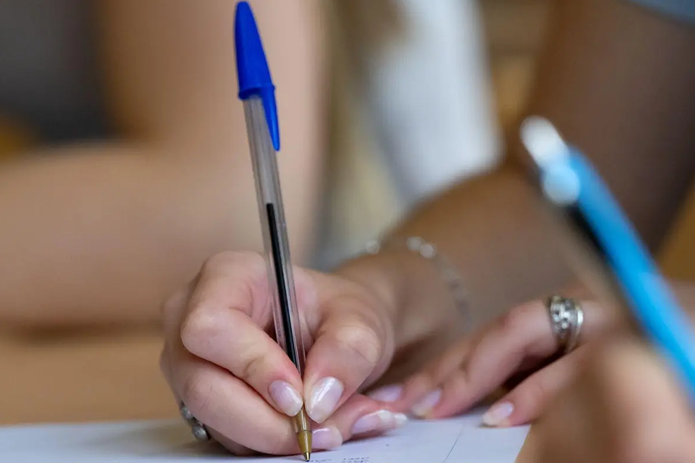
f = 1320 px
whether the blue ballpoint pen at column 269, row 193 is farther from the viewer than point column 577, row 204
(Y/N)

Y

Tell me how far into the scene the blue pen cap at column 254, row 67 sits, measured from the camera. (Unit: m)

It's roughly 0.428 m from the lens.

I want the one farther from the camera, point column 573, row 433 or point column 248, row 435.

Point column 248, row 435 is further.

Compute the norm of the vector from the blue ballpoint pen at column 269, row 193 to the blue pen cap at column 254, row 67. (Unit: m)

I'd say 0.041 m.

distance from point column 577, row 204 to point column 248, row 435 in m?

Best guess: 0.186 m.

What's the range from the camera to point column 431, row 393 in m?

Looks like 0.465 m.

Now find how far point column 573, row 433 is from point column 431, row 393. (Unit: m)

Somewhere around 0.193 m.

